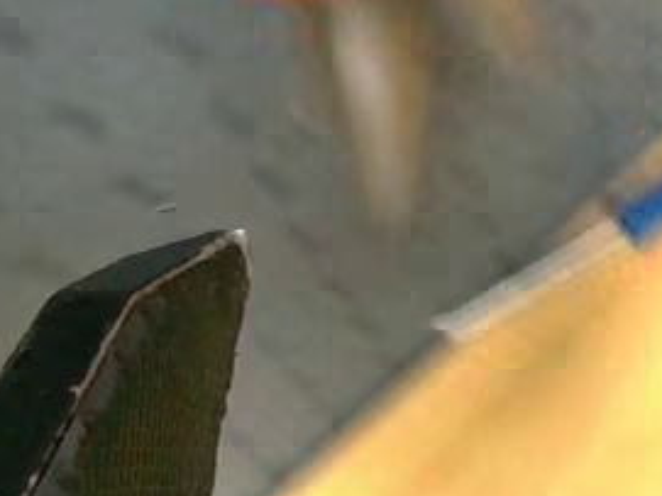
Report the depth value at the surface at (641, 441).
It's 27.7 cm away.
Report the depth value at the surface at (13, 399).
It's 7.2 cm away.
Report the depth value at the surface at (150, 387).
It's 8.2 cm away.
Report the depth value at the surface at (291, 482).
It's 30.6 cm away.
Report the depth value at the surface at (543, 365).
It's 29.8 cm away.
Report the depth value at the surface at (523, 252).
It's 31.5 cm away.
